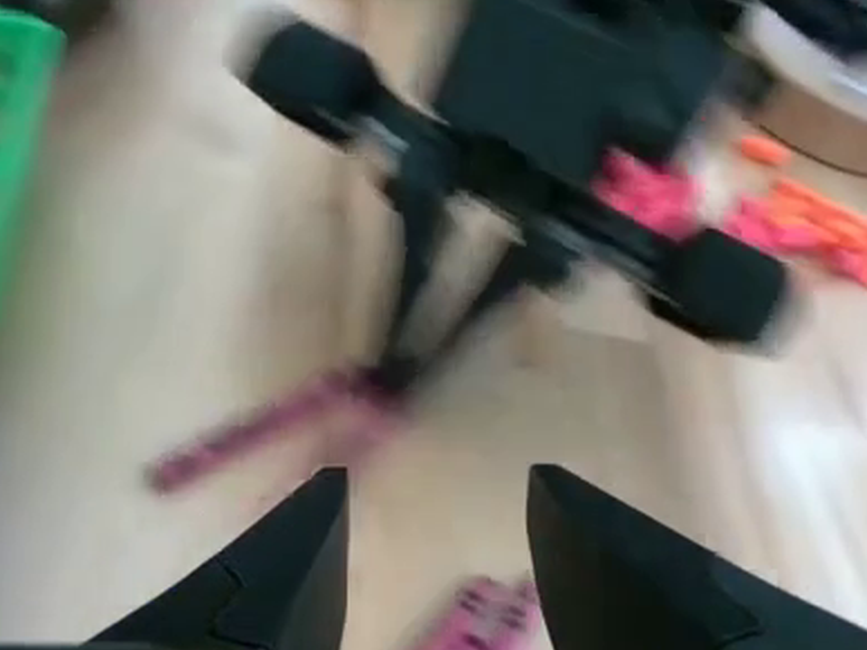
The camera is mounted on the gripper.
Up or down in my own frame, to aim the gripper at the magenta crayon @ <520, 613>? Down.
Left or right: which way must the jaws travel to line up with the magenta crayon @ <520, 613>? Right.
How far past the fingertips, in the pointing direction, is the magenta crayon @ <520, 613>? Approximately 9.0 centimetres.
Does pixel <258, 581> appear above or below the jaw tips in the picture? Below.
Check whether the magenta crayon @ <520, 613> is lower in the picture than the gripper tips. Yes.
